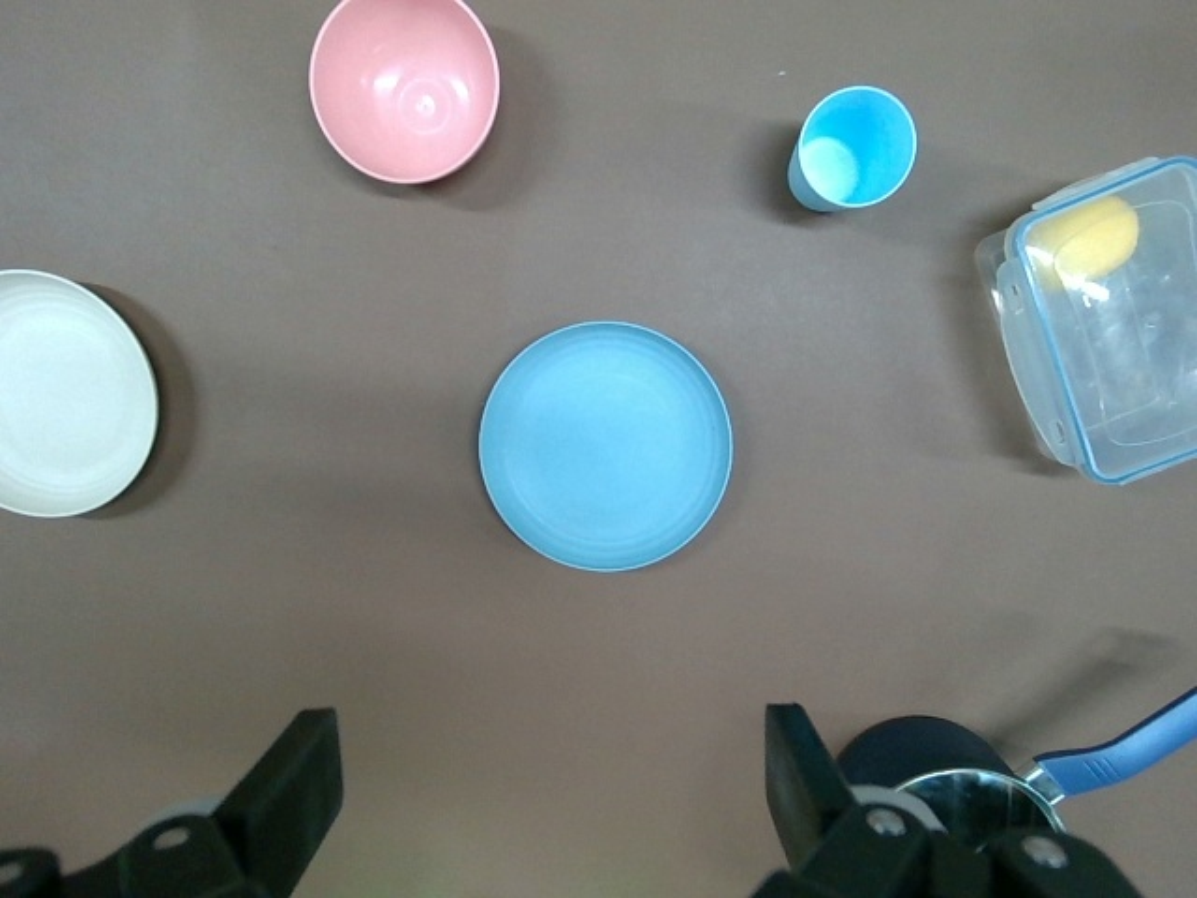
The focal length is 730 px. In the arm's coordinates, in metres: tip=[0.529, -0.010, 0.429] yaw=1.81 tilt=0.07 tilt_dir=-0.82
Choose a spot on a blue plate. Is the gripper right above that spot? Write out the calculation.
Blue plate: at (605, 444)
Spot straight below the gripper: (615, 447)
Error right in the image ~ -0.009 m
Error up in the image ~ 0.002 m
Image right, in the arm's axes = (cos(yaw), sin(yaw)) = (cos(1.81), sin(1.81)) = (-0.237, 0.972)
Image up, in the arm's axes = (-sin(yaw), cos(yaw)) = (-0.972, -0.237)
Move = error right * image right + error up * image up = -0.009 * (-0.237, 0.972) + 0.002 * (-0.972, -0.237) = (0.000, -0.009) m
New position = tip + move = (0.529, -0.010) + (0.000, -0.009) = (0.529, -0.019) m
Length of the move = sqrt(0.000**2 + (-0.009)**2) = 0.009 m
Lined up (within 0.02 m)? 0.009 < 0.02, so yes
